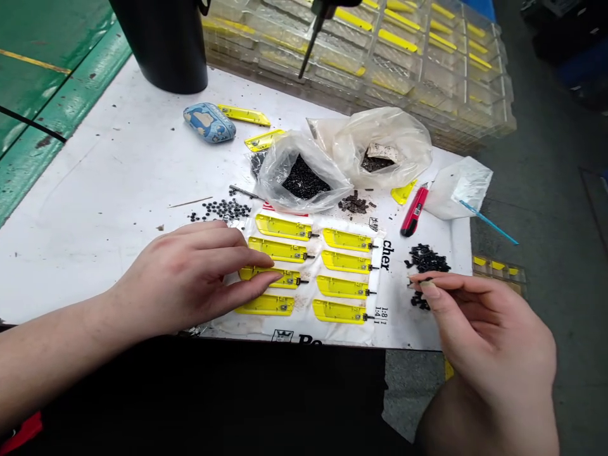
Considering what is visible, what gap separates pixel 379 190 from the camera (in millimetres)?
339

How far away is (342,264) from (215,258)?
183 millimetres

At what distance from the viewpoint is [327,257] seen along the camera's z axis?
27.0 centimetres

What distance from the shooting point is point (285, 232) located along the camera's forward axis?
0.260m

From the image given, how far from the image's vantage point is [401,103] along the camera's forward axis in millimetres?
349

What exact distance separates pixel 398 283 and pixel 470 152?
1.290 feet

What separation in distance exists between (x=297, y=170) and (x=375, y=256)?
0.200 meters

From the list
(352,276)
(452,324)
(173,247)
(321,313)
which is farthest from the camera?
(352,276)

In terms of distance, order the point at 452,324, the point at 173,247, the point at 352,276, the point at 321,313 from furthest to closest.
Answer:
the point at 352,276 → the point at 321,313 → the point at 452,324 → the point at 173,247

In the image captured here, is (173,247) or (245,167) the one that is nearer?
(173,247)

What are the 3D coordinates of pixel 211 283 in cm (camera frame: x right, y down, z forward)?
(-6.9, 5.4, 14.2)

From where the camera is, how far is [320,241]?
27.4cm

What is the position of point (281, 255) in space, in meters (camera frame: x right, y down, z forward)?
(-0.029, 0.045, 0.250)

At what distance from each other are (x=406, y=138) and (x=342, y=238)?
240 mm

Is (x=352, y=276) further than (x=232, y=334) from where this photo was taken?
Yes

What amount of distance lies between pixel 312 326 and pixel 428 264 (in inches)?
8.53

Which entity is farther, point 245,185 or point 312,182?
point 312,182

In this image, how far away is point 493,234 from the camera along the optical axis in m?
1.820

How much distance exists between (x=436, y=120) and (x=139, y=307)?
547 millimetres

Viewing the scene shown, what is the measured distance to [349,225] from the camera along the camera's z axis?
297 millimetres

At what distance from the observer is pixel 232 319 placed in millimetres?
212

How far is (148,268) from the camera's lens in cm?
12.8

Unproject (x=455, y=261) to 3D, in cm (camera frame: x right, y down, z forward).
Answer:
(25.2, 7.4, 36.0)
